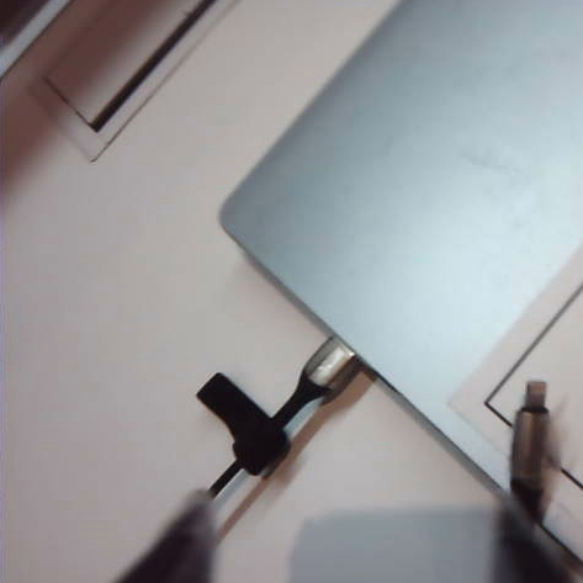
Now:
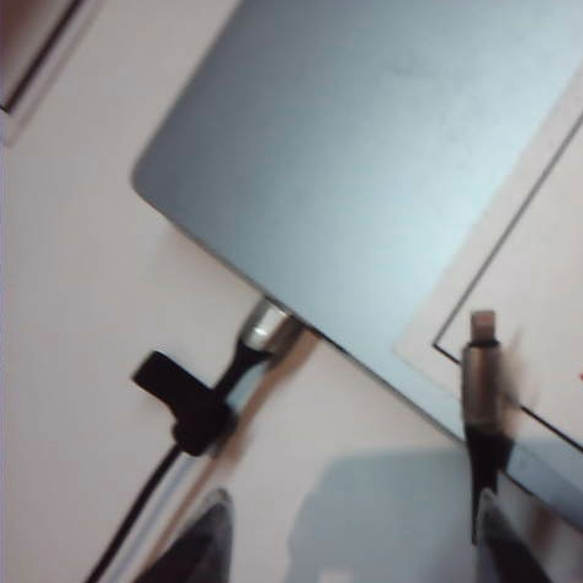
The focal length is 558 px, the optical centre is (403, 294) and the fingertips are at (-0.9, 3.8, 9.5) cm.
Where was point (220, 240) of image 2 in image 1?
[296, 281]
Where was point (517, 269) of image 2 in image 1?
[566, 347]
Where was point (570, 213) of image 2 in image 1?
out of view
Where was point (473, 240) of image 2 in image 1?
[529, 317]
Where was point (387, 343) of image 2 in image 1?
[443, 395]
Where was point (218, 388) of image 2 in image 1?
[278, 417]
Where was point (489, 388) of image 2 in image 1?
[537, 449]
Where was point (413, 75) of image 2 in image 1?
[487, 166]
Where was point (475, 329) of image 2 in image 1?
[529, 396]
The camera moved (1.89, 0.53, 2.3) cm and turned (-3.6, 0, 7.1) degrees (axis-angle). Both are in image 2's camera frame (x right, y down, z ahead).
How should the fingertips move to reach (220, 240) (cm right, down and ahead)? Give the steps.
Match in image 1: (296, 281)
Lens distortion: small
With the camera's turn undone = (296, 281) rotated by (3.6, 0, -7.1) degrees = (293, 259)
Parallax in x = 293 − 220 = 73 px
Pixels from centre = 293 − 403 = -110 px
Depth = (focal length × move right − pixels from centre × move ahead) ÷ parallax = (558 × 1.89 − (-110) × 2.3) ÷ 73 = (1054.62 − (-253)) ÷ 73 = 1307.62 ÷ 73 = 17.9 cm
Right of the camera = (x − centre x) × depth ÷ focal length = (220 − 403) × 17.9 ÷ 558 = -5.9 cm
Down from the camera = (y − centre y) × depth ÷ focal length = (240 − 294) × 17.9 ÷ 558 = -1.7 cm
From the fingertips = (right, down, depth) − fingertips = (-5.9, -1.7, 17.9) − (-0.9, 3.8, 9.5) = (-5.0, -5.5, 8.4) cm
Between the fingers? no
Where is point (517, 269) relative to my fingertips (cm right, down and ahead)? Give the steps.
Match in image 1: (566, 347)
Lens distortion: small
With the camera's turn undone = (566, 347) rotated by (3.6, 0, -7.1) degrees = (569, 291)
Parallax in x = 569 − 517 = 52 px
Pixels from centre = 569 − 403 = 166 px
Depth = (focal length × move right − pixels from centre × move ahead) ÷ parallax = (558 × 1.89 − 166 × 2.3) ÷ 52 = (1054.62 − 381.8) ÷ 52 = 672.82 ÷ 52 = 12.9 cm
Right of the camera = (x − centre x) × depth ÷ focal length = (517 − 403) × 12.9 ÷ 558 = 2.6 cm
Down from the camera = (y − centre y) × depth ÷ focal length = (269 − 294) × 12.9 ÷ 558 = -0.6 cm
From the fingertips = (right, down, depth) − fingertips = (2.6, -0.6, 12.9) − (-0.9, 3.8, 9.5) = (3.5, -4.4, 3.4) cm
Between the fingers? no
